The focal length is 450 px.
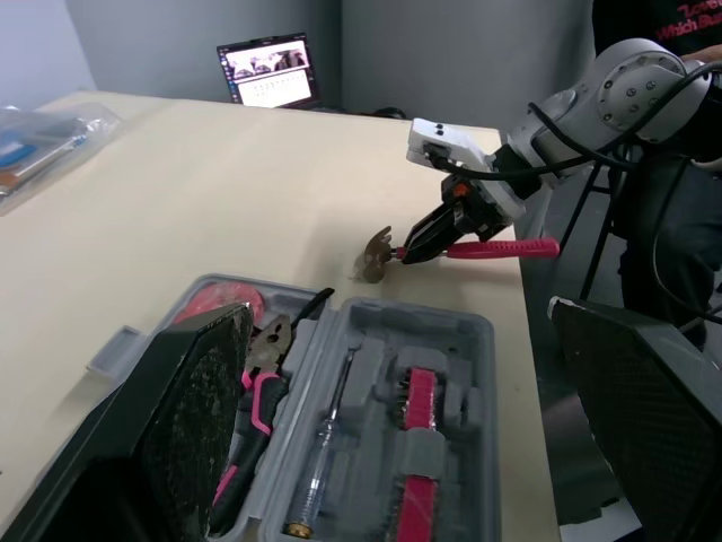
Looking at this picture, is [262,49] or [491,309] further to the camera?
[262,49]

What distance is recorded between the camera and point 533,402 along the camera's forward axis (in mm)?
295

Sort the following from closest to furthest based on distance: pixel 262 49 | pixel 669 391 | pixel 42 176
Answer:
pixel 669 391 → pixel 42 176 → pixel 262 49

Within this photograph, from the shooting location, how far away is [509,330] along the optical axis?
347mm

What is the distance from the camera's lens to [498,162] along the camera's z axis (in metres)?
0.350

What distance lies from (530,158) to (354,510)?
0.272m

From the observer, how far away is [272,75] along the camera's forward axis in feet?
3.636

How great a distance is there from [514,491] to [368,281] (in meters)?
0.199

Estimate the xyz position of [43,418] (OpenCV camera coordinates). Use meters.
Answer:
(-0.198, 0.091, 0.272)

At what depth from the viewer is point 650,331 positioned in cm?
7.4

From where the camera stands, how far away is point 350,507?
0.234 meters

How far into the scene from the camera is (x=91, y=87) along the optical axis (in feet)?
2.785

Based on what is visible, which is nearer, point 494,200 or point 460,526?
point 460,526

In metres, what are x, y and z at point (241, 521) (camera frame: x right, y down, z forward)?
(-0.060, 0.124, 0.219)

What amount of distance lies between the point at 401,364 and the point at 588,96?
0.228 m

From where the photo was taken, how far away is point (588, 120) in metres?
0.312

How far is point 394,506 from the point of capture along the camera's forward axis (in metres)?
0.231

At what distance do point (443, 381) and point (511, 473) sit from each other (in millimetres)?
69

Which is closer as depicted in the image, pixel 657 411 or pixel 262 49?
pixel 657 411

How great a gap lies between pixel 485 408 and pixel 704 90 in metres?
0.245

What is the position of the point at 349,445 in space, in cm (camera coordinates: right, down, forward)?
(-0.8, 10.2, 26.1)

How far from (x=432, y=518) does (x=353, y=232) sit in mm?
284

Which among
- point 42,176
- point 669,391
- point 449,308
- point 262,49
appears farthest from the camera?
point 262,49
